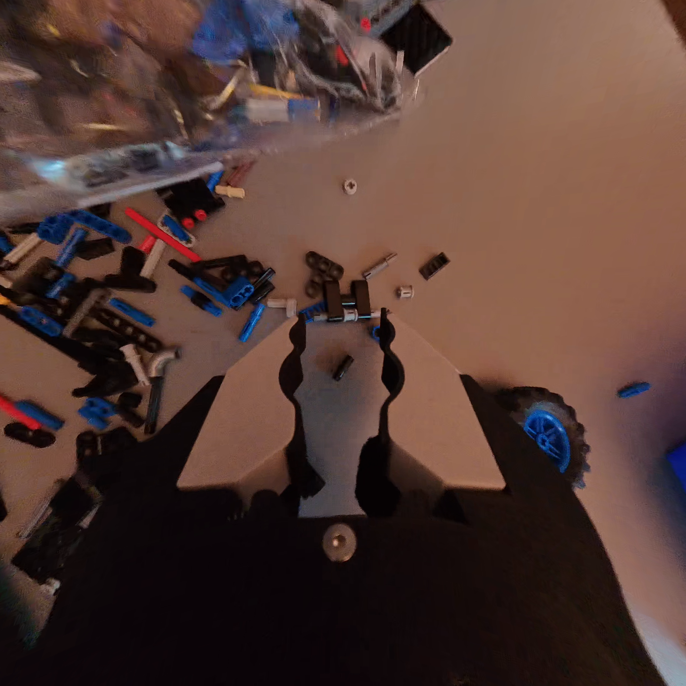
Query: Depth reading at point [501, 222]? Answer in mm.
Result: Its depth is about 177 mm.
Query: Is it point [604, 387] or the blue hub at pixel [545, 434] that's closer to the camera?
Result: The blue hub at pixel [545, 434], I think.
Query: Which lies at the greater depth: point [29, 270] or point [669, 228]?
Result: That would be point [669, 228].
